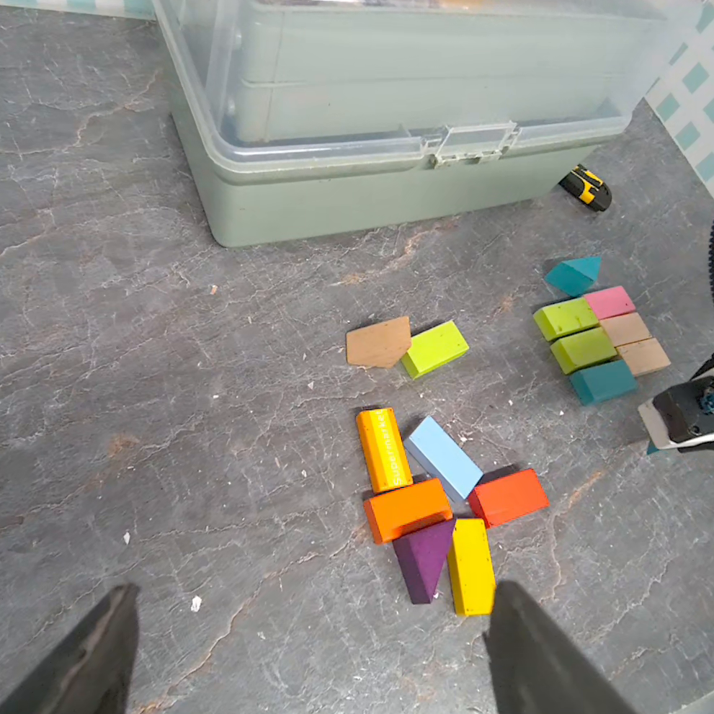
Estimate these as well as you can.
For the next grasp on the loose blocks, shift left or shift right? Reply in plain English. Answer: Pretty sure it's right.
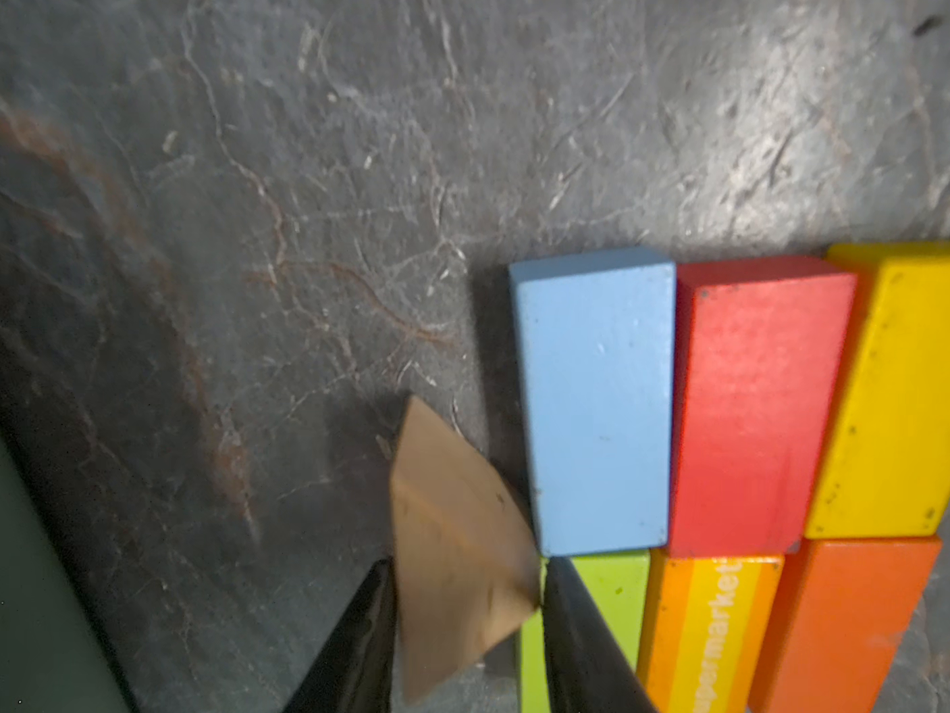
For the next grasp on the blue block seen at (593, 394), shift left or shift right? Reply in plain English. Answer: Pretty sure it's right.
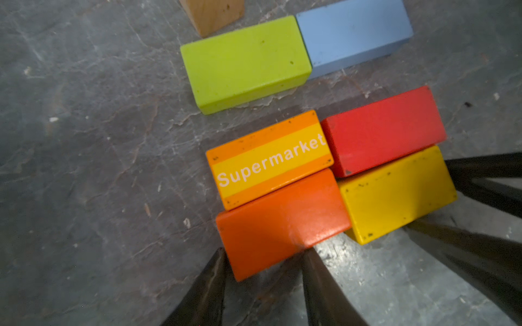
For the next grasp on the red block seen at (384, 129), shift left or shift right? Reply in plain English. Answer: Pretty sure it's right.
